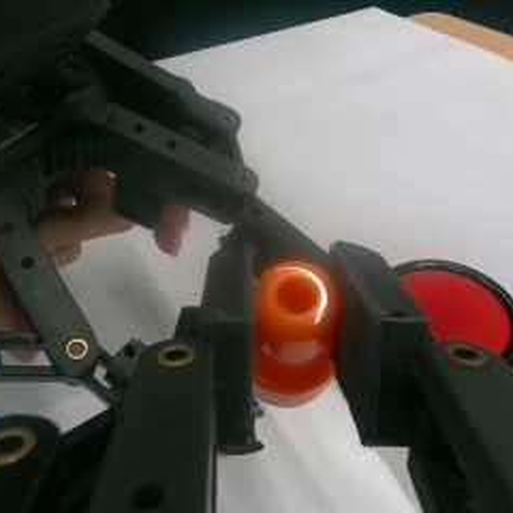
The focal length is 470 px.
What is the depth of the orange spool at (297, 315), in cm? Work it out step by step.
Actual size ≈ 3.0 cm
Edge pixels: (297, 261), (297, 405)
Size in pixels = 405 − 261 = 144 px
Distance from the camera = focal length × actual size ÷ size in pixels = 470 × 3.0 ÷ 144 = 9.8 cm
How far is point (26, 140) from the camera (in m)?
0.116
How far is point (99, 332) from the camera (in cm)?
22.8
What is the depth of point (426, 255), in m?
0.250
